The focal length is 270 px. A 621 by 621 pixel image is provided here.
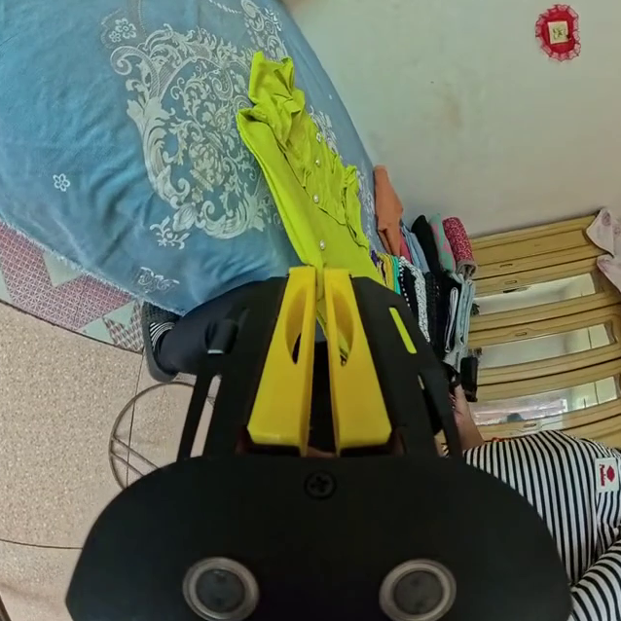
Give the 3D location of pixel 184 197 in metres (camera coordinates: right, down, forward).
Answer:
(-0.179, -0.155, 0.341)

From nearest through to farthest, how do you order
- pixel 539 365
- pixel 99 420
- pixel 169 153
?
pixel 169 153
pixel 99 420
pixel 539 365

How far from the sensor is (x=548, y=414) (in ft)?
4.868

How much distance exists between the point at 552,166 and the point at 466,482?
225.7 cm

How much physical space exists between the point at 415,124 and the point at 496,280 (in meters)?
1.415

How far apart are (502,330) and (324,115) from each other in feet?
6.393

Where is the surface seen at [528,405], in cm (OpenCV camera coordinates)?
(159.2, 75.1, 159.4)

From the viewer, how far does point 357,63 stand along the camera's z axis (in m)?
0.923

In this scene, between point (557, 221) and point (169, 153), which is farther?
point (557, 221)

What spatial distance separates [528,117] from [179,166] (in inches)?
70.44

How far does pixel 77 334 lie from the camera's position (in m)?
0.658

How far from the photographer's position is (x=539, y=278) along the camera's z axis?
1.715m

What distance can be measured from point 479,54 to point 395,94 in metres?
0.486

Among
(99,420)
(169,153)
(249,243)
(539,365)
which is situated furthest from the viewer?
(539,365)

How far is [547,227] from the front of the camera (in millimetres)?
1748

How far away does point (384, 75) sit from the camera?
0.965 m

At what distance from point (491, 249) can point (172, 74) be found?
245.3cm

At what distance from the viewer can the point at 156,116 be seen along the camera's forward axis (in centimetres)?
29.0

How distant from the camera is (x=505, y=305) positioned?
6.197 ft

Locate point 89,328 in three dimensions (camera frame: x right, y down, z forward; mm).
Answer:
(-686, 75, 694)

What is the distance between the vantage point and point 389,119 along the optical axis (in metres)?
1.204

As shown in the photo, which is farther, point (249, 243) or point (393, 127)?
point (393, 127)

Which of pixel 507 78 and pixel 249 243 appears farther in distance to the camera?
pixel 507 78
